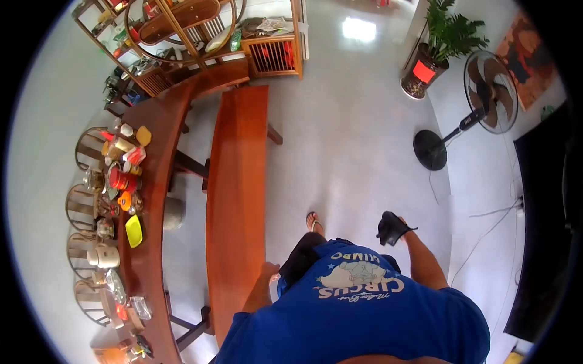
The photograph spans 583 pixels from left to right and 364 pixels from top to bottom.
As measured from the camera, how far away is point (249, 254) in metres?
0.961

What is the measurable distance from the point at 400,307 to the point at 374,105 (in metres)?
1.735

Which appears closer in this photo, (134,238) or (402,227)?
(402,227)

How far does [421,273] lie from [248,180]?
3.100 feet

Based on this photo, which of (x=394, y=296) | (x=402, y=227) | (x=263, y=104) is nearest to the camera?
(x=394, y=296)

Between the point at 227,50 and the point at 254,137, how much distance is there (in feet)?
3.306

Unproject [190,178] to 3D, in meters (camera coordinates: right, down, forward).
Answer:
(-0.997, -0.069, 1.616)

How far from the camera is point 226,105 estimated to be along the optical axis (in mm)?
1175

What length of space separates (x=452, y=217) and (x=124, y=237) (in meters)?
2.628

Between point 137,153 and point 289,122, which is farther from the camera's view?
point 289,122

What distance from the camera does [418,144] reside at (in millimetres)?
1446

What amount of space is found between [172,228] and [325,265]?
1.573 metres

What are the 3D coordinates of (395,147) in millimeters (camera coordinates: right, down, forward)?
(908, -337, 1469)

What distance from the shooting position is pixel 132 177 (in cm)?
74.1

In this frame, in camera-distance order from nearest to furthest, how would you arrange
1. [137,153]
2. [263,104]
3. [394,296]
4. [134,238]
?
[394,296], [134,238], [137,153], [263,104]

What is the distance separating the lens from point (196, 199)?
1.507 metres

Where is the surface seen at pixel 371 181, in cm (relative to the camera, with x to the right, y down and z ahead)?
(63.3, -2.8, 142.9)

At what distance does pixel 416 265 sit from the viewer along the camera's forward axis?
16.39 inches

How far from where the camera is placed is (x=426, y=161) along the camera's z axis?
4.558ft

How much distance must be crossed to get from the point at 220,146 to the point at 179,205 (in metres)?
0.883

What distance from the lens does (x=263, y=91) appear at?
1.169m

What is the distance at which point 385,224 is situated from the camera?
2.202 ft
